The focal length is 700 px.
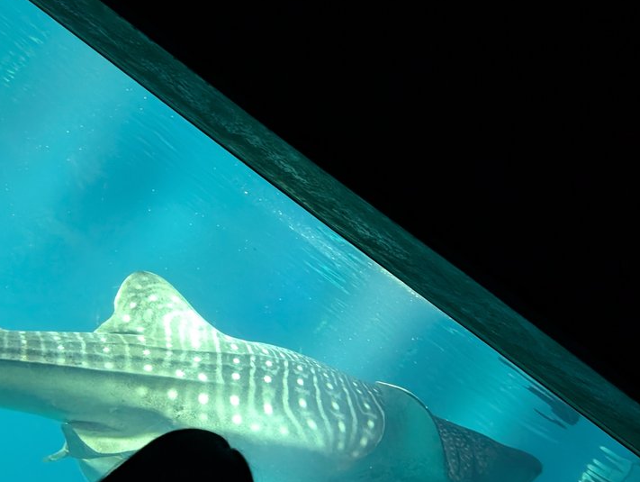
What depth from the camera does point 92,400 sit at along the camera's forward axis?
7.49 metres

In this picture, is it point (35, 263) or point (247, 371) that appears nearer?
point (247, 371)

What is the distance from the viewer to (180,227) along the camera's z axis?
88.6ft

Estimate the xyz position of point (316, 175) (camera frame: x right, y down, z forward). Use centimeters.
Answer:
(-1, -11, 119)

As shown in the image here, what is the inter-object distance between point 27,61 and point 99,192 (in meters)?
5.42

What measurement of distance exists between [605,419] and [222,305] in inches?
1069

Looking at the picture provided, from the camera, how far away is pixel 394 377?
26.4 meters

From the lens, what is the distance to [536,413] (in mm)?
19701

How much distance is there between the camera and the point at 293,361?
28.8 ft

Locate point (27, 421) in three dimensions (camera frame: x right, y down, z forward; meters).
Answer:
(-13.44, 8.27, 30.61)

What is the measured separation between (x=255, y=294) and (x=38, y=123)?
10905mm

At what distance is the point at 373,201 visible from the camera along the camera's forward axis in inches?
44.2

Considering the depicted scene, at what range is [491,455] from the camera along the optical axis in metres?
9.53

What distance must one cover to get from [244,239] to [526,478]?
17901 millimetres

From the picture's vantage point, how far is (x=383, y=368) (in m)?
26.9

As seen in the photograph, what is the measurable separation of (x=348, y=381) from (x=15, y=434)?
2545 cm

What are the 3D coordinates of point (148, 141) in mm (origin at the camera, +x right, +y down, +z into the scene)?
(-5808, -3309, 23024)

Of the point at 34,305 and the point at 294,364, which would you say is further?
the point at 34,305

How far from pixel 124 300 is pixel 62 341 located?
4.79ft

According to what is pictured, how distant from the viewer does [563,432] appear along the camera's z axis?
65.7 feet
